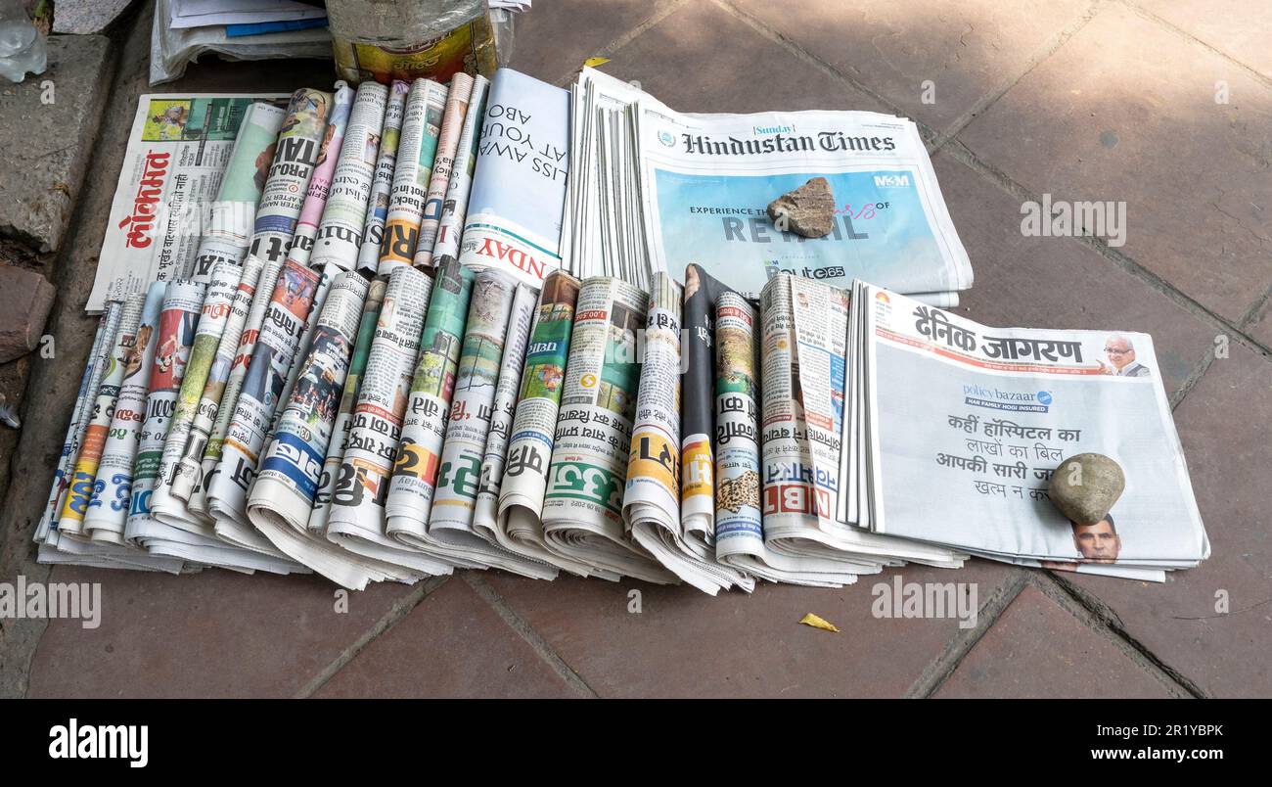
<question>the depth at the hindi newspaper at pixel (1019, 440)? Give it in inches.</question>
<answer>54.7 in</answer>
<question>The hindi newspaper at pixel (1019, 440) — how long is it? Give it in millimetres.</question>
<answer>390 mm</answer>
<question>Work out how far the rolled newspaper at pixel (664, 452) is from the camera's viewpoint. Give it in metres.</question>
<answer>1.297 m</answer>
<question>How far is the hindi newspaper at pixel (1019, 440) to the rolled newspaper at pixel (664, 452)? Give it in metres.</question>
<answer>0.380 m</answer>
